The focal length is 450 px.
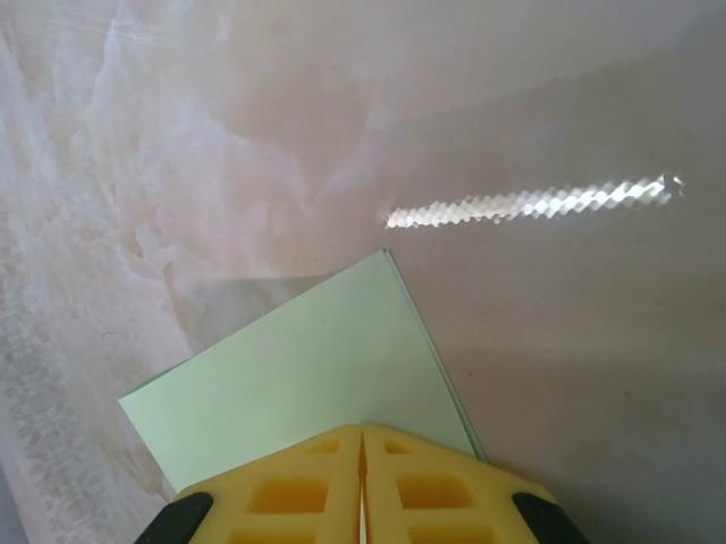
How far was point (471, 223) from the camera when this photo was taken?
0.226 ft

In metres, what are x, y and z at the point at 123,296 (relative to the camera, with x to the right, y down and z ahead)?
(-0.086, 0.007, 0.158)

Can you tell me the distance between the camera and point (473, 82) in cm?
6.3

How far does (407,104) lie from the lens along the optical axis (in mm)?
71

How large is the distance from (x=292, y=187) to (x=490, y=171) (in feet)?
0.140

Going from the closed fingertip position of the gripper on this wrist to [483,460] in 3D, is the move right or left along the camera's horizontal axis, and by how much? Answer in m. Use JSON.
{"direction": "right", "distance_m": 0.021}

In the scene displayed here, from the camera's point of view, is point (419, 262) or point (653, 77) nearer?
point (653, 77)

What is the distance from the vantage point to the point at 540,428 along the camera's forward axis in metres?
0.070

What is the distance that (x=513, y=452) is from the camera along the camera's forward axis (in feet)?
0.245

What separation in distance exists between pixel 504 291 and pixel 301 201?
45 millimetres

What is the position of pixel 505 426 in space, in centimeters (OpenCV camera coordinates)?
(2.4, 2.5, 7.4)

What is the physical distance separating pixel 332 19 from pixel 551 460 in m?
0.081

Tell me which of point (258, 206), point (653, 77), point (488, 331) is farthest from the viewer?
point (258, 206)

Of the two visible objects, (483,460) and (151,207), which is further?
(151,207)

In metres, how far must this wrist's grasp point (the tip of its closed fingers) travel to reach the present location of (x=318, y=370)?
0.019

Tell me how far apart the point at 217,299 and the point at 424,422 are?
6.7 centimetres

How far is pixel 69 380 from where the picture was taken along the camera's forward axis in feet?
0.767

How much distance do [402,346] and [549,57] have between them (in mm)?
51

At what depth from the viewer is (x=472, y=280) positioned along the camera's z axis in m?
0.071

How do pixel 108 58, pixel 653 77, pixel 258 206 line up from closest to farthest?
pixel 653 77 < pixel 258 206 < pixel 108 58

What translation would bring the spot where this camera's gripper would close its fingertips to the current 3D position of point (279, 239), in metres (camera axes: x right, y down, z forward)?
(-0.019, -0.043, 0.005)

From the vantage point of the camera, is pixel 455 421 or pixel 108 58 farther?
pixel 108 58

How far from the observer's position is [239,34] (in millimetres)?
90

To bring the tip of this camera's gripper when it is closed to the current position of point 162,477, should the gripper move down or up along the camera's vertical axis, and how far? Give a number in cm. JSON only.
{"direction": "down", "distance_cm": 4.8}

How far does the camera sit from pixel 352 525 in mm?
57

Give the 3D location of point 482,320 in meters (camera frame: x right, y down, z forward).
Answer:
(0.019, 0.007, 0.072)

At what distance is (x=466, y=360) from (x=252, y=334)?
0.167 feet
